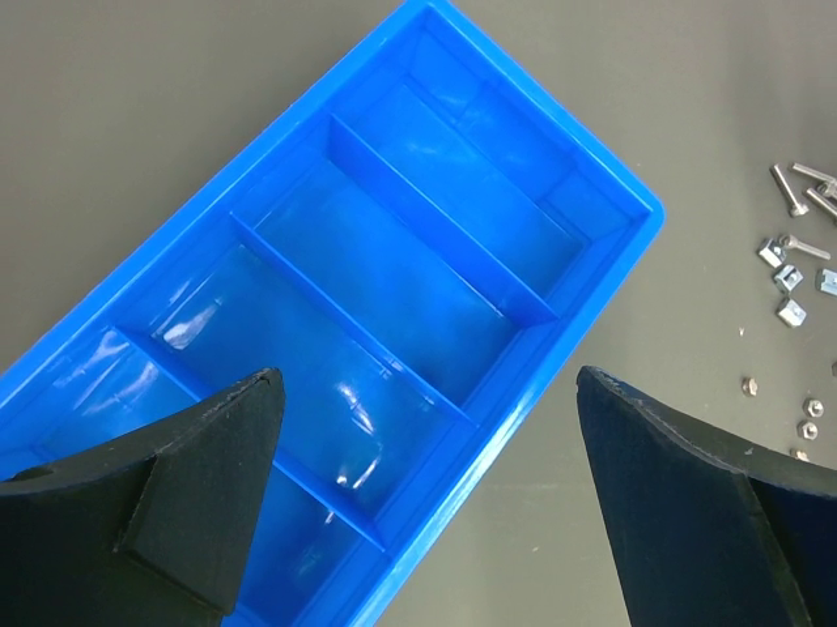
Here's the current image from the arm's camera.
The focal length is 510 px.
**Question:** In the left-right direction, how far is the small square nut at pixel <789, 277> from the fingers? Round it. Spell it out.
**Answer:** Right by thirty centimetres

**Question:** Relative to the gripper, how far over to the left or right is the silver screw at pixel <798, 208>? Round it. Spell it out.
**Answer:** Right by thirty-one centimetres

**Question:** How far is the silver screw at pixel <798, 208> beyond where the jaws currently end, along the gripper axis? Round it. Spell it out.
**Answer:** Twenty-seven centimetres

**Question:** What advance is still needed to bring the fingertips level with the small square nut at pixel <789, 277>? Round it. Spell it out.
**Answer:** Twenty-two centimetres

